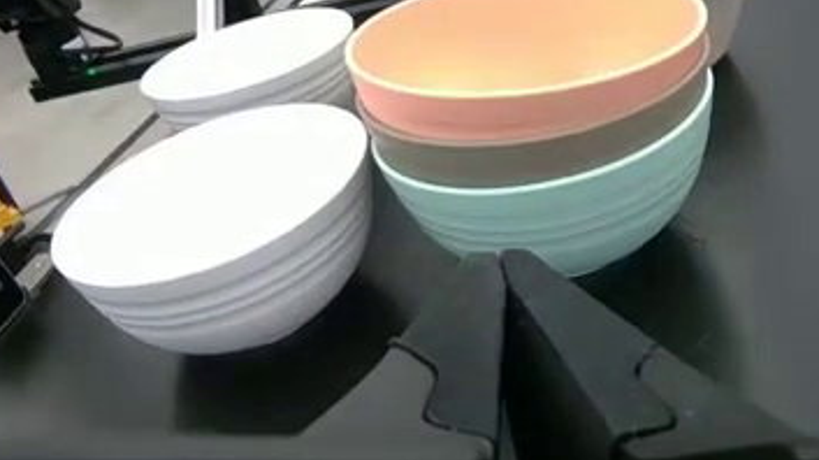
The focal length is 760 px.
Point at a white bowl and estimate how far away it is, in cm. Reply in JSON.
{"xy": [251, 42], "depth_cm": 56.2}
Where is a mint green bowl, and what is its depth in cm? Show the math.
Position in the image: (588, 217)
Opposite edges: (417, 224), (698, 163)
Size in pixels = √((698 − 417)² + (224 − 163)²) = 288 px
Physical size ≈ 11.1 cm
Distance = focal length × physical size ÷ size in pixels = 760 × 11.1 ÷ 288 = 29.3 cm
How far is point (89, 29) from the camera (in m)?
0.84
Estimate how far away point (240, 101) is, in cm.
46.3
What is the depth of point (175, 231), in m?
0.39
